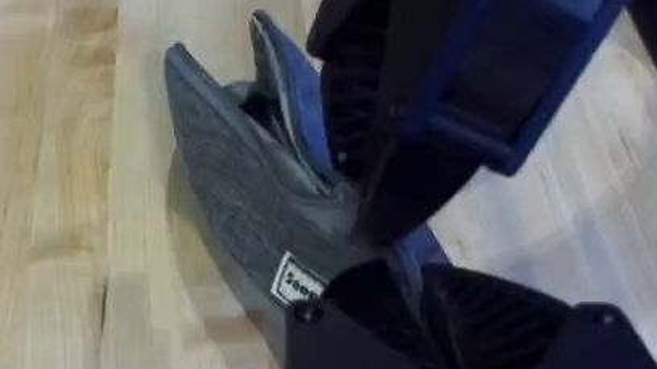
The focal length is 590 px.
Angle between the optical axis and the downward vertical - 33°
